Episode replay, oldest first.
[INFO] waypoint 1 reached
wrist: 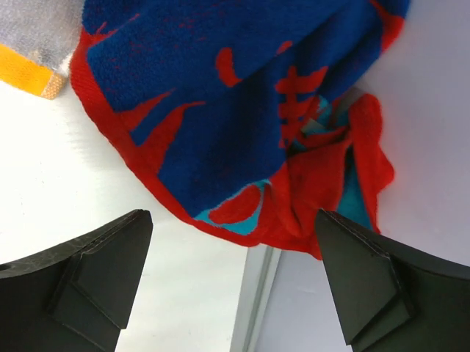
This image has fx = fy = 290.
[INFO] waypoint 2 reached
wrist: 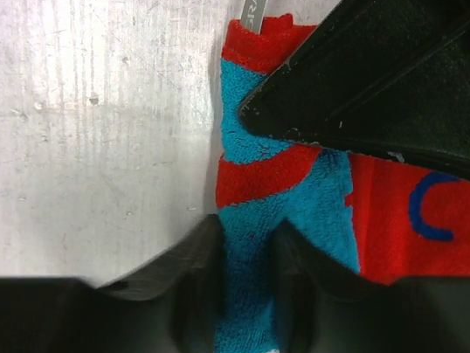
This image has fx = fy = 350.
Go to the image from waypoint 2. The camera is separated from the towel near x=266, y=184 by 5.2 inches.
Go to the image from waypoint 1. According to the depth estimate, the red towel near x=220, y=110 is 6.6 inches from the camera.
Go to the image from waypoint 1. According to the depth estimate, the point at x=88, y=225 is 7.4 inches from the camera.
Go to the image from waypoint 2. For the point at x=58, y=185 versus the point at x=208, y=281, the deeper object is the point at x=58, y=185.
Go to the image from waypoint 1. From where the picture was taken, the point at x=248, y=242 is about 9.6 inches away.
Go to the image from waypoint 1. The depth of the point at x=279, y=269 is 12.8 inches.
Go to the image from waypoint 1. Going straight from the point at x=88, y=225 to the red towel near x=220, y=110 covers 4.5 inches.
